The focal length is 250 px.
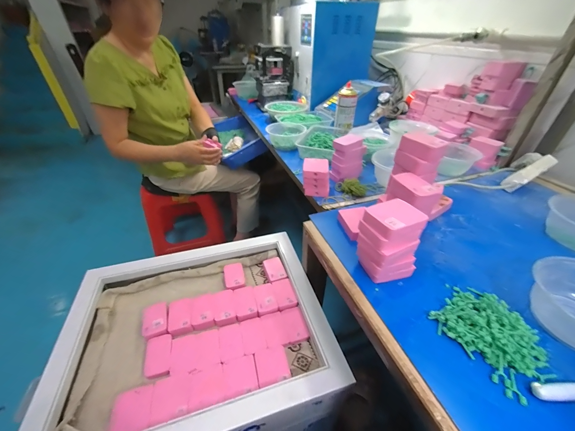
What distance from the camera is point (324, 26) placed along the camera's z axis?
0.91m

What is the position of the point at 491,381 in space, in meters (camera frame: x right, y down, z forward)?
(0.233, 0.189, 0.280)

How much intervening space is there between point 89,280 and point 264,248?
41.5 cm

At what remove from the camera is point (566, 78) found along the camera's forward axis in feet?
1.98

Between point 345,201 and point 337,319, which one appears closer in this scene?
point 345,201

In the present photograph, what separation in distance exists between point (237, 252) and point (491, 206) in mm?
625

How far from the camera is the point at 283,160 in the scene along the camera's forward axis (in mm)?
796

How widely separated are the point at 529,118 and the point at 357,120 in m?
0.52

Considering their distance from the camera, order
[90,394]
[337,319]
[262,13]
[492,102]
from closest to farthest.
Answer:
[90,394] → [492,102] → [337,319] → [262,13]

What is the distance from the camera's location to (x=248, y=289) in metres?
0.58

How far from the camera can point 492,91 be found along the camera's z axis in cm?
69.7

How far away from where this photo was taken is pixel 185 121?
1013mm

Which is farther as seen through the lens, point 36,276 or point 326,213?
point 36,276

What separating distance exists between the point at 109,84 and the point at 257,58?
619 millimetres

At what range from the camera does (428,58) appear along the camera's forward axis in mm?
954

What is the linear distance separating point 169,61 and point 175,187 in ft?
1.59

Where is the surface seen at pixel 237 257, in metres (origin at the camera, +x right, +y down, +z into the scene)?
(-0.137, 0.116, 0.672)

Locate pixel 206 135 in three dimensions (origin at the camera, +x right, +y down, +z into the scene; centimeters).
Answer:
(-28.7, -28.6, 87.7)

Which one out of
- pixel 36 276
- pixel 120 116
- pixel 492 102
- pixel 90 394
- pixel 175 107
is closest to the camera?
pixel 90 394

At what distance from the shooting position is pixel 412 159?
447 millimetres

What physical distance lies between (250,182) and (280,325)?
806 mm

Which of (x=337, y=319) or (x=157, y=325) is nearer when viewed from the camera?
(x=157, y=325)

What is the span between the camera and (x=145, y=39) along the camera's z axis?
0.78 meters
